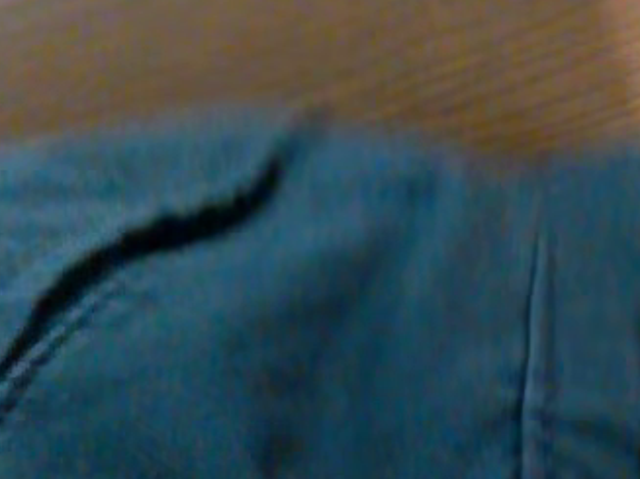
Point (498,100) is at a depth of 279mm.
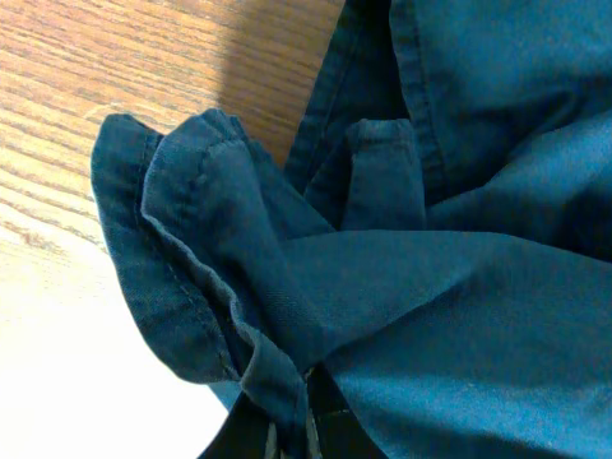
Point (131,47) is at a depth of 204mm.
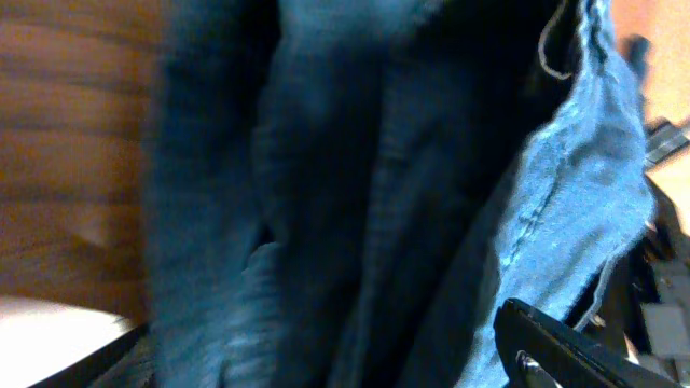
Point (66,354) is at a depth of 77mm.
